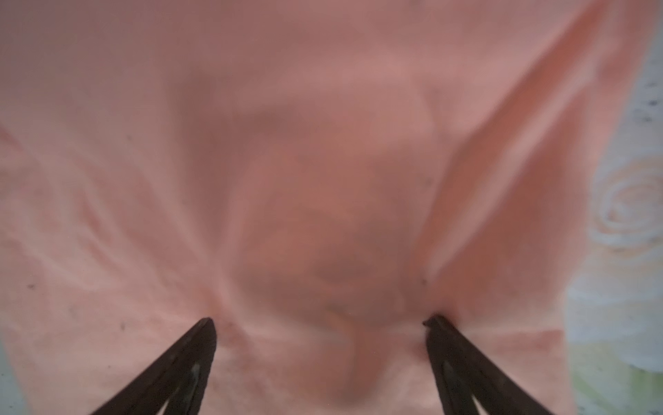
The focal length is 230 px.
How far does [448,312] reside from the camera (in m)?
0.10

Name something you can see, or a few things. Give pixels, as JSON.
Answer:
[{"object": "peach-orange T-shirt", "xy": [323, 143]}]

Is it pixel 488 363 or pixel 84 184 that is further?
pixel 84 184

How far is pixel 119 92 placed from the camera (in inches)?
3.59

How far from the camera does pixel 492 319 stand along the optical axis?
101mm

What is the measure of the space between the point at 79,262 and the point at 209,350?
0.228 feet

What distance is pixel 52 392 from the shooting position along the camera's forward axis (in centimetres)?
10.6

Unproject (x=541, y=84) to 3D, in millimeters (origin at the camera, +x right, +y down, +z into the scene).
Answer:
(71, -35, 75)

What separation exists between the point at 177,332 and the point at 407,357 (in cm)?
10.6

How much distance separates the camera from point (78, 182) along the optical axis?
0.314ft

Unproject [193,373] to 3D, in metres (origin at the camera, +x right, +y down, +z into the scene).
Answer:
(-0.044, 0.055, 0.079)

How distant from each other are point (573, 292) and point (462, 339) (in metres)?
0.06

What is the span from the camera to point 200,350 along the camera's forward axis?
0.265ft

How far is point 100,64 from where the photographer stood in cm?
8.9

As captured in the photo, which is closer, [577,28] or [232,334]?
[577,28]

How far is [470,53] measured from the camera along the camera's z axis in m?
0.08
